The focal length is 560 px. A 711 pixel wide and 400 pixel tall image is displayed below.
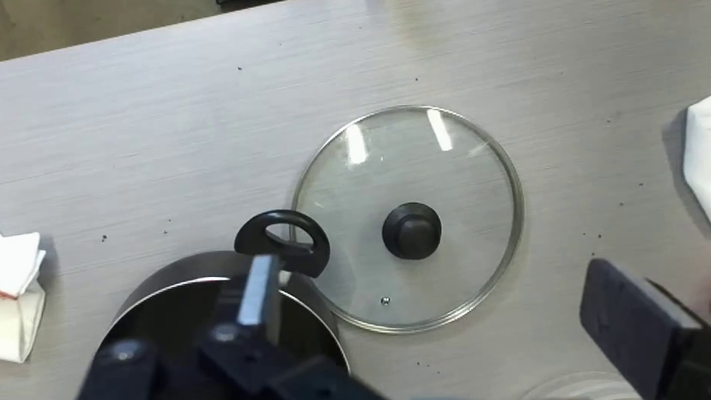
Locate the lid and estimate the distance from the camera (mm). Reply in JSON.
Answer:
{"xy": [397, 175], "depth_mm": 588}

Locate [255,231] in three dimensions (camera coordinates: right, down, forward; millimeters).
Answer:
(-87, 27, 478)

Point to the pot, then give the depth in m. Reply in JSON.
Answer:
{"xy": [171, 274], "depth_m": 0.531}

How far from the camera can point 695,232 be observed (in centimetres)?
64.6

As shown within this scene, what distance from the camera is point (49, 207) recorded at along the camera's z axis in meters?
0.555

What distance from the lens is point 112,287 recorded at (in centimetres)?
58.3

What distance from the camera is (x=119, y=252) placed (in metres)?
0.574

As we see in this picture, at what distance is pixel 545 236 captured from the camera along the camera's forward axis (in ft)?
2.050

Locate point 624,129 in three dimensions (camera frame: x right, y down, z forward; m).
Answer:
(0.282, -0.074, 0.606)

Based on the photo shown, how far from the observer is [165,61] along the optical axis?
0.537 metres

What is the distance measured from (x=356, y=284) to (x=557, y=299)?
9.11 inches

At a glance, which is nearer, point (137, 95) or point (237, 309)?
point (237, 309)

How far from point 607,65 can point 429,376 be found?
386mm

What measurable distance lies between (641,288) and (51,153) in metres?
0.554

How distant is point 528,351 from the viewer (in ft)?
2.158

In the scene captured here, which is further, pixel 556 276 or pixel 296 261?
pixel 556 276

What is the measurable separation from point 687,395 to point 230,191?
1.693 ft

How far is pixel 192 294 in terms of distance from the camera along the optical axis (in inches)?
22.94

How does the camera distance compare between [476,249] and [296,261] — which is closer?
[296,261]
